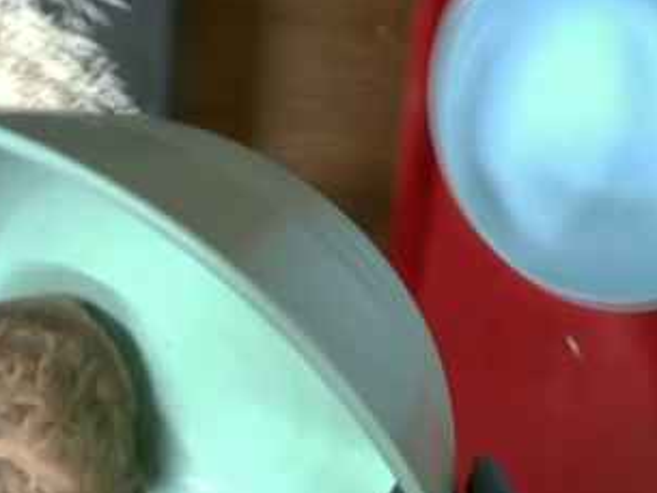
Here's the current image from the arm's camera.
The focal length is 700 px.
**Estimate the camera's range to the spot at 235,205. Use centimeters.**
I'd estimate 8.6 centimeters.

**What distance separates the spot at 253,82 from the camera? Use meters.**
Its depth is about 0.235 meters.

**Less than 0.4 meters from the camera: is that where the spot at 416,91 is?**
yep

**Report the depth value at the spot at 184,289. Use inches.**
The camera is 4.9 inches from the spot at 184,289.

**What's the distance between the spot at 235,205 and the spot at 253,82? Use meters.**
I get 0.158 meters.

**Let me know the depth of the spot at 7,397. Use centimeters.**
That's 12.3 centimeters.

